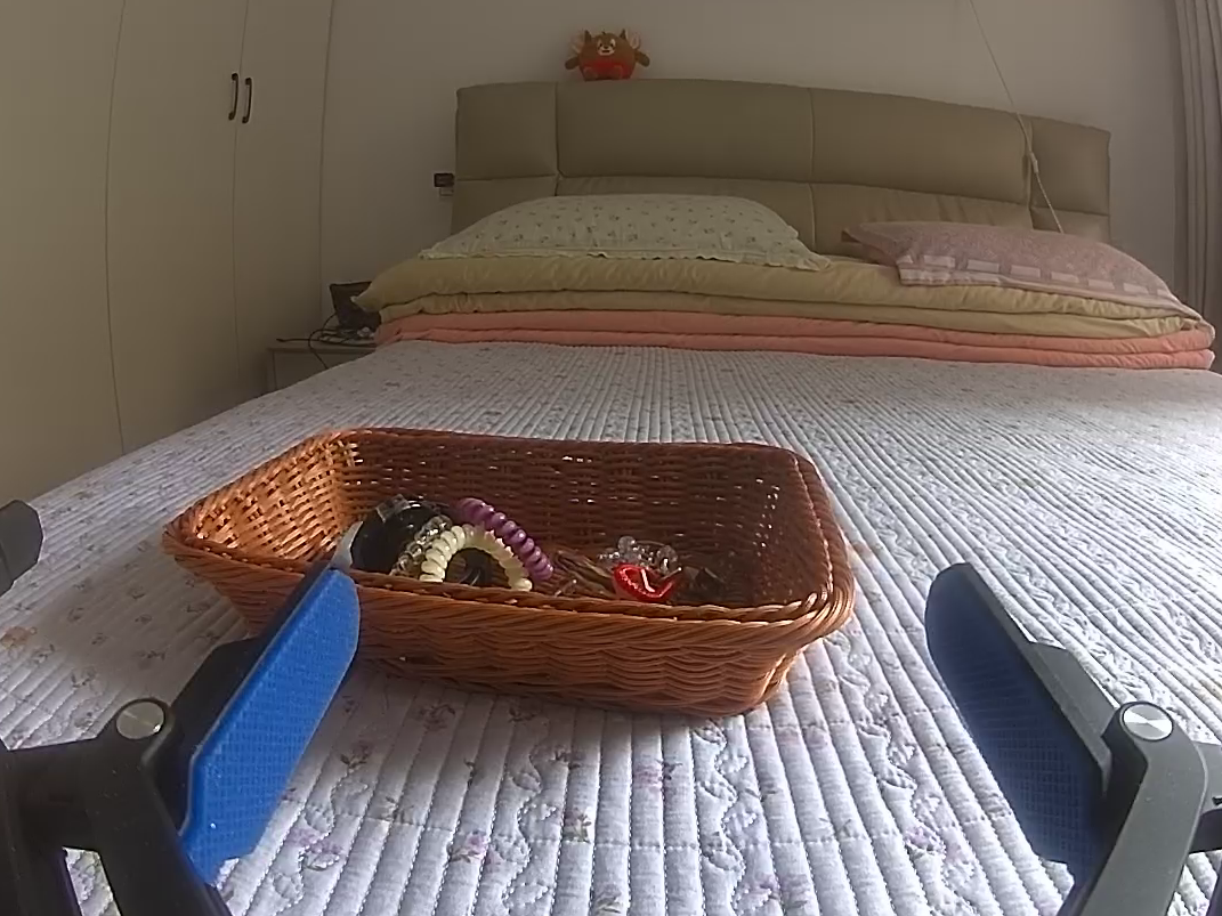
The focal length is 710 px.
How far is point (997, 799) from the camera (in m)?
0.193
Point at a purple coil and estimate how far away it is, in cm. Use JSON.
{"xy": [469, 513], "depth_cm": 29.4}
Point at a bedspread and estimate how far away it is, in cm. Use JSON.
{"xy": [508, 905], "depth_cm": 15.9}
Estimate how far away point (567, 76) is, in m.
1.894
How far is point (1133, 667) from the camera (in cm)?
25.7
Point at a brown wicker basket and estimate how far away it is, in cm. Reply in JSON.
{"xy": [749, 508], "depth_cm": 38.1}
